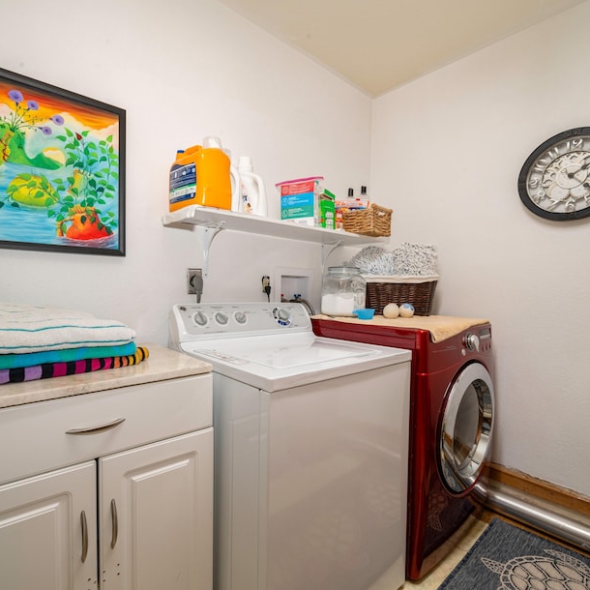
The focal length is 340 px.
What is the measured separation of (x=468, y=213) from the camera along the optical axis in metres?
2.17

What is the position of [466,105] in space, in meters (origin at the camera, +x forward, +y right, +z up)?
(2.18, 1.07, 1.19)

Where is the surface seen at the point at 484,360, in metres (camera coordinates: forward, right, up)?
(1.77, 0.96, -0.33)

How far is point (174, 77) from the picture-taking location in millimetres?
1599

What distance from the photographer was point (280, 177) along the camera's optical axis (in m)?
2.04

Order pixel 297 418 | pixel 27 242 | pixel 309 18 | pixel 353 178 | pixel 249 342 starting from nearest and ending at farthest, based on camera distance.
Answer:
pixel 297 418
pixel 27 242
pixel 249 342
pixel 309 18
pixel 353 178

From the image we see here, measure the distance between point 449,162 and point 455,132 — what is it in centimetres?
19

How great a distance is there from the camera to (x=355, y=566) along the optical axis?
1.19 meters

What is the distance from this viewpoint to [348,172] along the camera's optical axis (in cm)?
250

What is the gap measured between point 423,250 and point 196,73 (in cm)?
149

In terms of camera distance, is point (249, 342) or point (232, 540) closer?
point (232, 540)

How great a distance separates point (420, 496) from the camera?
1.35m

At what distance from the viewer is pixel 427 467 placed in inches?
53.6

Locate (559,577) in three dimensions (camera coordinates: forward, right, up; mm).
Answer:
(1487, 1129, -1209)

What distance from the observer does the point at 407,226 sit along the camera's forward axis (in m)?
2.47

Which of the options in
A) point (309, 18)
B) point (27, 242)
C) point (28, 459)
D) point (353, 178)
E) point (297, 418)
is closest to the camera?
point (28, 459)

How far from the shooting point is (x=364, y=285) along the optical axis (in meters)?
1.96

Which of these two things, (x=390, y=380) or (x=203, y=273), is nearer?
(x=390, y=380)

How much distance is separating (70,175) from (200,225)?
56 centimetres

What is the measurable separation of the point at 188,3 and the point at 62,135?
932 mm

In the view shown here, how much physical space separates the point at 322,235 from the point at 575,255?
129 centimetres

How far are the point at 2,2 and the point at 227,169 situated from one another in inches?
36.0

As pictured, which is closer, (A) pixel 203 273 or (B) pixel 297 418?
(B) pixel 297 418
